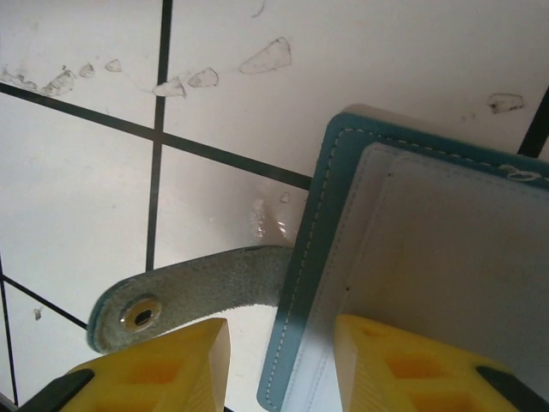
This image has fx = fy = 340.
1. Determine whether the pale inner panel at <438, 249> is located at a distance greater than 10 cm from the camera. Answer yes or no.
No.
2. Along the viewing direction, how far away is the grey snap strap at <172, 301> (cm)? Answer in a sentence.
The grey snap strap at <172, 301> appears at a camera distance of 8.6 cm.
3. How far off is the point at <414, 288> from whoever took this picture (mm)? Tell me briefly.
The point at <414, 288> sits 81 mm from the camera.
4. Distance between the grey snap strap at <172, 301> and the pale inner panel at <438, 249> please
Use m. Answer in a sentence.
Measured point to point, the grey snap strap at <172, 301> and the pale inner panel at <438, 249> are 0.065 m apart.
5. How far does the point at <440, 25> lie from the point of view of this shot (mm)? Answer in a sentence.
The distance between the lens and the point at <440, 25> is 72 mm.
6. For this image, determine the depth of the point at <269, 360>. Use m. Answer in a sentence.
The range from the camera to the point at <269, 360> is 0.113 m.
